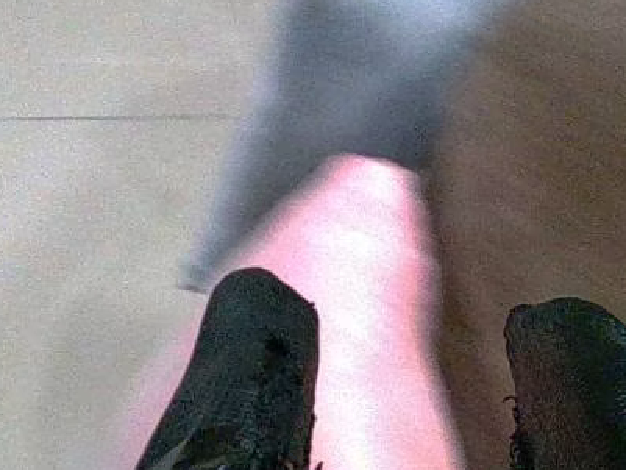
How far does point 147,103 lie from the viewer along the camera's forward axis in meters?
0.860

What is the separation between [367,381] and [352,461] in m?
0.039

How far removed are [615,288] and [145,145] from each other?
67.7cm

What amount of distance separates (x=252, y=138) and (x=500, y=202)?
0.268 meters

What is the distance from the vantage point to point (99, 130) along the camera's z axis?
826 mm

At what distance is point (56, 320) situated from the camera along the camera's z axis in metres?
0.648

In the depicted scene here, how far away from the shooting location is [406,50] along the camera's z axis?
0.435 meters

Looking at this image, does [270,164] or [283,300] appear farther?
[270,164]

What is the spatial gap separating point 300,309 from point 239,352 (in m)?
0.018

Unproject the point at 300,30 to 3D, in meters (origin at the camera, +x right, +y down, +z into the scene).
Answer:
(-0.007, -0.132, 0.417)

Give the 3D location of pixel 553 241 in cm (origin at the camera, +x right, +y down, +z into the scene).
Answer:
(10.1, 0.3, 25.8)

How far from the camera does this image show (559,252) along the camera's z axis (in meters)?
0.254

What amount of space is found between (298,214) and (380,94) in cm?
14.0

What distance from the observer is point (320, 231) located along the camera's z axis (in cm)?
32.9

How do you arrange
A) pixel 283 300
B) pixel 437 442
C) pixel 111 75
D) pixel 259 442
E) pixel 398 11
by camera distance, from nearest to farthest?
1. pixel 259 442
2. pixel 283 300
3. pixel 437 442
4. pixel 398 11
5. pixel 111 75

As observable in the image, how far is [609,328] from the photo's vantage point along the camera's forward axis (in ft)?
0.265

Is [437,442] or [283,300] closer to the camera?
[283,300]

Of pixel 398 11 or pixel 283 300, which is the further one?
pixel 398 11

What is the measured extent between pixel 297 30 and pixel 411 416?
10.57 inches

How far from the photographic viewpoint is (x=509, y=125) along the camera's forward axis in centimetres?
31.4

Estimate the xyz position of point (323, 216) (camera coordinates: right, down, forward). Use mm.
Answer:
(7, -9, 339)

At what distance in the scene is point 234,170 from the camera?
0.549m

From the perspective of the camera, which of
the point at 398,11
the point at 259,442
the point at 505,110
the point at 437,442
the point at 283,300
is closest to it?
the point at 259,442
